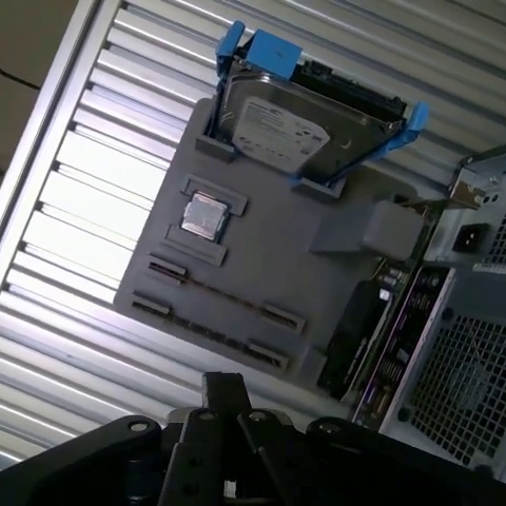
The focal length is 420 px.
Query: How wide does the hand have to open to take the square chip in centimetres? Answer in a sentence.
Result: Side to side, the width of the square chip is about 3.4 cm.
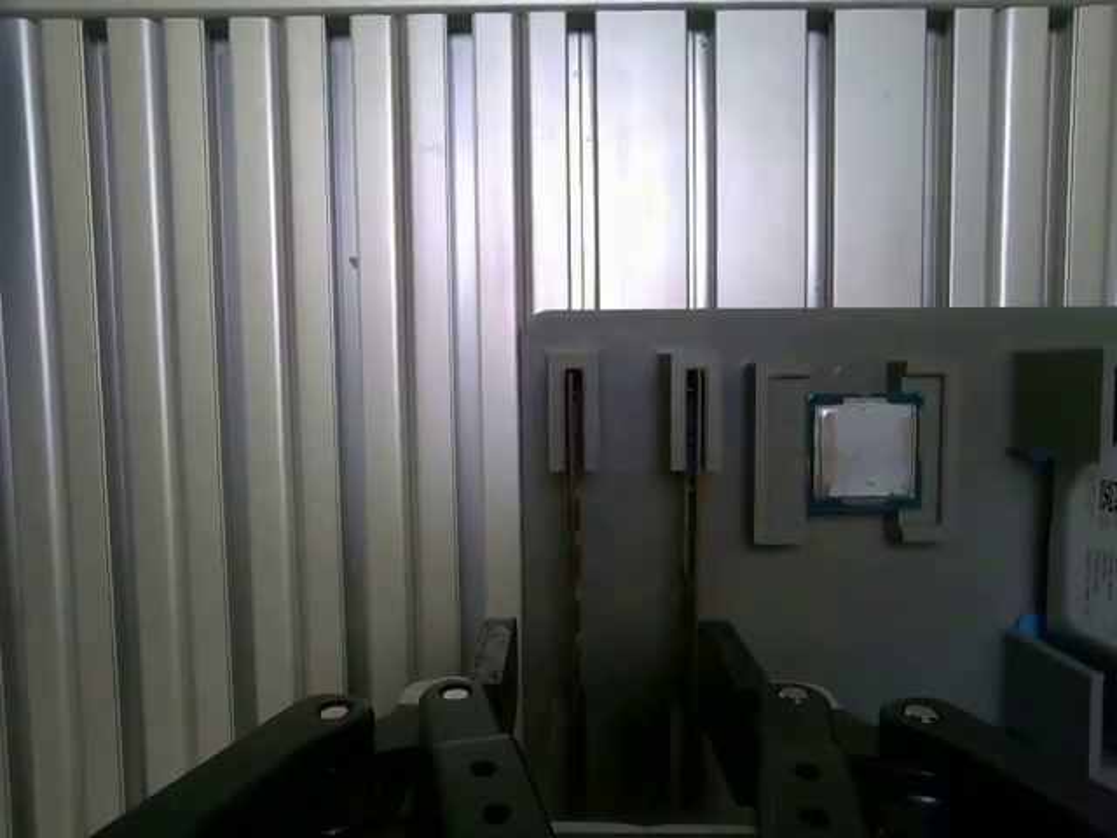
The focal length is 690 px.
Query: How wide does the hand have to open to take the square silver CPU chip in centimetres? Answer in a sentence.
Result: Side to side, the width of the square silver CPU chip is about 3.4 cm.
